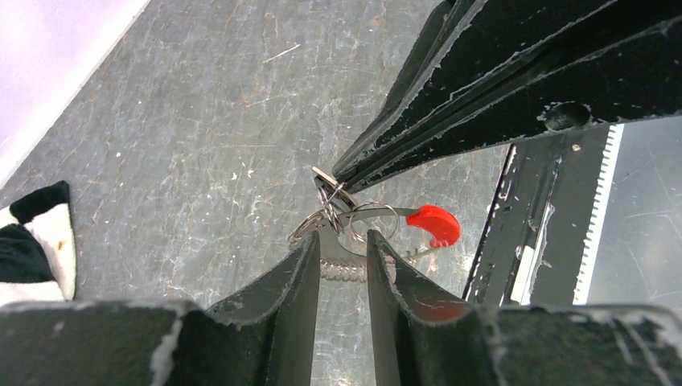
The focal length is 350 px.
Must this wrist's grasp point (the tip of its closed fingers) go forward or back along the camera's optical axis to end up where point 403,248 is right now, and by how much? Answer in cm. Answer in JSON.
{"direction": "forward", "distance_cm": 29.7}

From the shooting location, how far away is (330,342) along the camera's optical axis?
0.41m

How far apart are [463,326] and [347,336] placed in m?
0.41

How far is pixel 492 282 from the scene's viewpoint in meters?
0.42

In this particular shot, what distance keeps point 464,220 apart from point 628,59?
1.317 ft

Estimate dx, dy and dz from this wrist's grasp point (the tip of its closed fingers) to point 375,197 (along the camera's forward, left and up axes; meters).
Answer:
(0.324, -0.042, 0.014)

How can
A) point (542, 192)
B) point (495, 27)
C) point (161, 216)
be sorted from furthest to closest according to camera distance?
point (161, 216), point (542, 192), point (495, 27)

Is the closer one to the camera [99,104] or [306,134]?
[306,134]

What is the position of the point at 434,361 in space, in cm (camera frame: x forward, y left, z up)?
(4.9, -1.2, -2.4)

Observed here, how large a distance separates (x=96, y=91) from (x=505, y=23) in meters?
0.71

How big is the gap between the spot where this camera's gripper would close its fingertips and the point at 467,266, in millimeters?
327

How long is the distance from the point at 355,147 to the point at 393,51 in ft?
1.60

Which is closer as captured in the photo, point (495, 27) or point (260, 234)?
point (495, 27)

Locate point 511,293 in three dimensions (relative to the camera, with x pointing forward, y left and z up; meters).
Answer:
(0.412, -0.197, -0.119)

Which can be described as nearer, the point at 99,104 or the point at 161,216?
the point at 161,216

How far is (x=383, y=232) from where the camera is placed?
1.492 ft

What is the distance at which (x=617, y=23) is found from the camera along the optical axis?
6.6 cm

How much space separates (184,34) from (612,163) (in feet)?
2.32

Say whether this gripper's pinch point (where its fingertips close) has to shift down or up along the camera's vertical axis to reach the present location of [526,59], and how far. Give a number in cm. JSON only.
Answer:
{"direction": "up", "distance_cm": 4.9}

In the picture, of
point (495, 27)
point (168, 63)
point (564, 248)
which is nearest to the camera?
point (495, 27)

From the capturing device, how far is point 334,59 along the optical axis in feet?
1.85

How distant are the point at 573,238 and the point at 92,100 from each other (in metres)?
0.76

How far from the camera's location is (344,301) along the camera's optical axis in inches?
16.93

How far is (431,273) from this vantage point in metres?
0.43

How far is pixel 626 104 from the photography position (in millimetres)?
72

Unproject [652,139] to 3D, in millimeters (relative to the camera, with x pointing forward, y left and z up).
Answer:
(460, -410, 73)

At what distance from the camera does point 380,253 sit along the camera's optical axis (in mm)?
112
